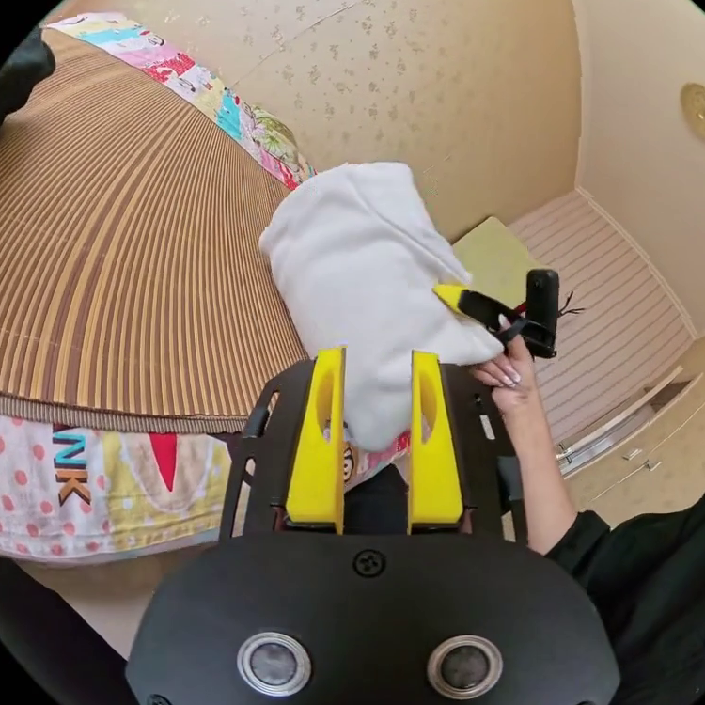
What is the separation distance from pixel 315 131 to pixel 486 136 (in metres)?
1.45

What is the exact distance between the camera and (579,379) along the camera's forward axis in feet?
7.01

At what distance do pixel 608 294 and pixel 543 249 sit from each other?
0.94 metres

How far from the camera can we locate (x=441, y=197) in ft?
7.12

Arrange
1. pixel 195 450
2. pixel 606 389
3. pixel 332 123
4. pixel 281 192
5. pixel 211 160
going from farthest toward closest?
pixel 606 389 > pixel 332 123 > pixel 281 192 > pixel 211 160 > pixel 195 450

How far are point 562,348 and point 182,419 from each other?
314.6 centimetres

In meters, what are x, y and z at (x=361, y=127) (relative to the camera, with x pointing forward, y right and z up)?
(1.436, 0.018, 1.532)

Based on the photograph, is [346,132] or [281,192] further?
[346,132]

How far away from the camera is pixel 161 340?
0.20 m

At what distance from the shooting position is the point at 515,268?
231.7 cm

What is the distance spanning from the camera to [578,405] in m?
2.10

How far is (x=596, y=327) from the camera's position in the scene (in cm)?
208.7

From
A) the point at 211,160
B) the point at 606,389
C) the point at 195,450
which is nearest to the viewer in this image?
the point at 195,450

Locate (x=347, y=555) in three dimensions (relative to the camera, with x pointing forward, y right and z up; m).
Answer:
(0.047, -0.002, -0.043)

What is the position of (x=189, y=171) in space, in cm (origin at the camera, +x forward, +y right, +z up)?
(39.6, -32.7, 34.8)

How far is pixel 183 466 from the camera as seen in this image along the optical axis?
18.3cm

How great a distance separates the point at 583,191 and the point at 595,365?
2.28 m

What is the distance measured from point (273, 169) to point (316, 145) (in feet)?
2.85

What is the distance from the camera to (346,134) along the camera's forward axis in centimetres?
146.1

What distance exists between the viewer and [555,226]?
243.2cm

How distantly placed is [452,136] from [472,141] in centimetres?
22.2

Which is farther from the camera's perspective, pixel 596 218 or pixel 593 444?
pixel 596 218

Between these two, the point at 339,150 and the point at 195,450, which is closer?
the point at 195,450
